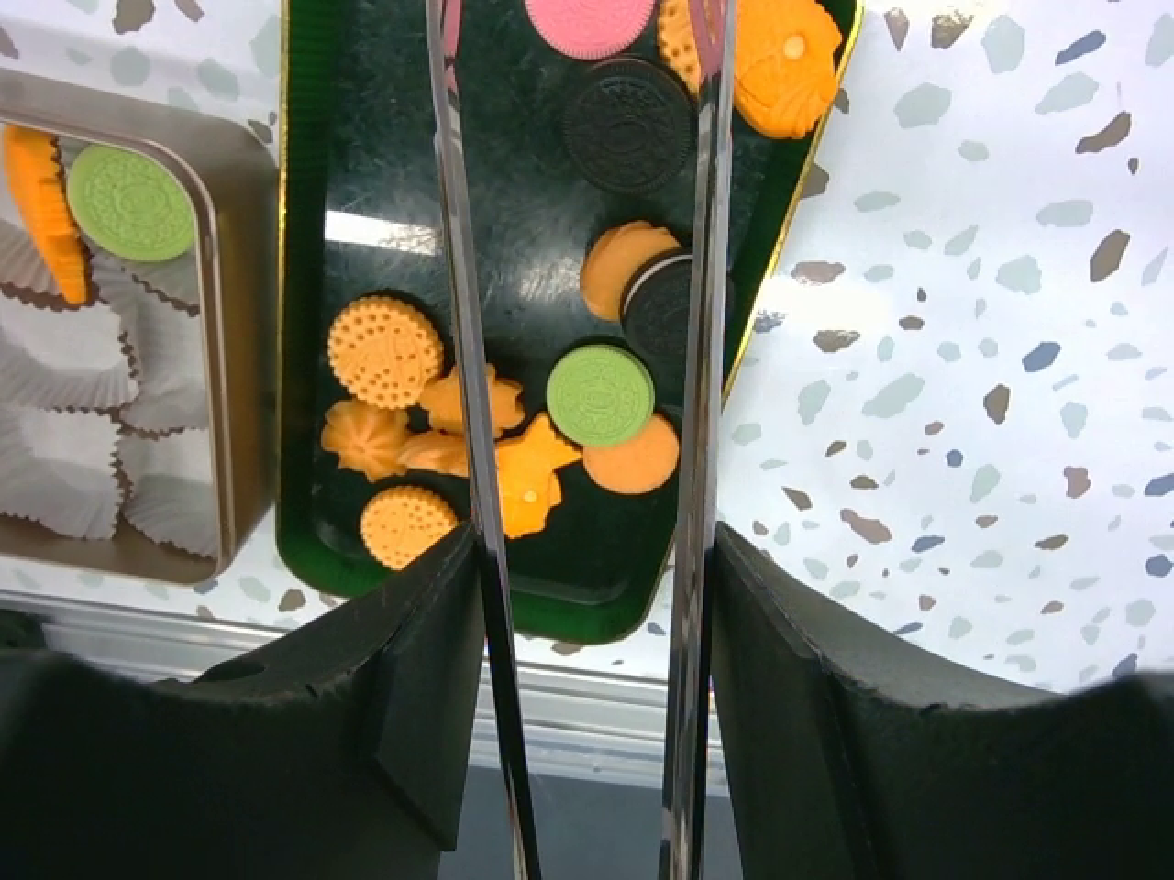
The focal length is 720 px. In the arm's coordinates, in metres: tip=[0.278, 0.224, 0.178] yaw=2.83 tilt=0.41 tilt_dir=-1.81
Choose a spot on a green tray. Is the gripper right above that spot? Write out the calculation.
Green tray: pixel (356, 156)
Spot straight below the gripper: (611, 326)
Gap right in the picture ≈ -0.096 m
Gap up in the picture ≈ 0.061 m
Picture right, in the arm's axes = (cos(yaw), sin(yaw)) = (cos(2.83), sin(2.83)) = (-0.952, 0.307)
Picture up, in the arm's axes = (-sin(yaw), cos(yaw)) = (-0.307, -0.952)
Move = gap right × picture right + gap up × picture up = -0.096 × (-0.952, 0.307) + 0.061 × (-0.307, -0.952) = (0.073, -0.088) m
New position = tip + move = (0.278, 0.224) + (0.073, -0.088) = (0.351, 0.136) m
Distance to move = √(0.073² + (-0.088)²) = 0.114 m
Lined up (within 0.02 m)? 0.114 ≥ 0.02, so no
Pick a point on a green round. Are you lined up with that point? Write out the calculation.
Green round: pixel (600, 395)
Spot straight below the gripper: (611, 326)
Gap right in the picture ≈ -0.004 m
Gap up in the picture ≈ -0.032 m
Picture right, in the arm's axes = (cos(yaw), sin(yaw)) = (cos(2.83), sin(2.83)) = (-0.952, 0.307)
Picture up, in the arm's axes = (-sin(yaw), cos(yaw)) = (-0.307, -0.952)
Move = gap right × picture right + gap up × picture up = -0.004 × (-0.952, 0.307) + (-0.032) × (-0.307, -0.952) = (0.014, 0.029) m
New position = tip + move = (0.278, 0.224) + (0.014, 0.029) = (0.292, 0.253) m
Distance to move = √(0.014² + 0.029²) = 0.032 m
Lined up (within 0.02 m)? 0.032 ≥ 0.02, so no
